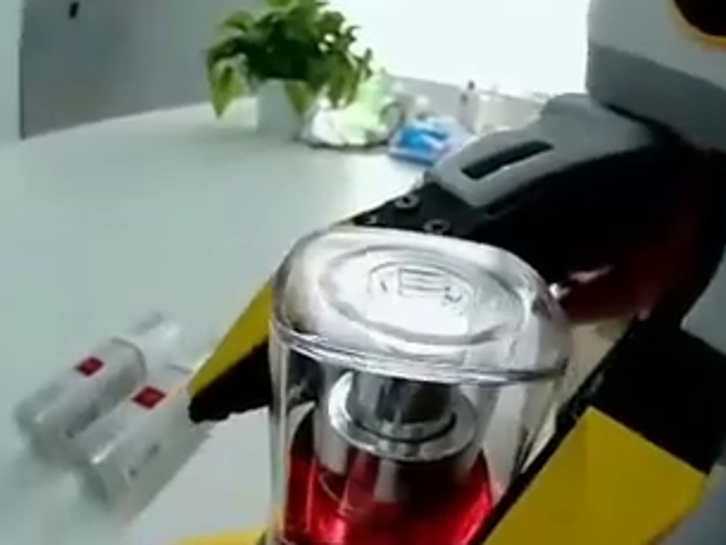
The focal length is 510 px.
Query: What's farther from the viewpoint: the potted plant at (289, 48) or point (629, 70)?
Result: the potted plant at (289, 48)
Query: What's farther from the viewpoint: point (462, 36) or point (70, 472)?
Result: point (462, 36)
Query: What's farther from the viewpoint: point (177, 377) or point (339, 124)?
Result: point (339, 124)
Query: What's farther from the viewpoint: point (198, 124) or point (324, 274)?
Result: point (198, 124)
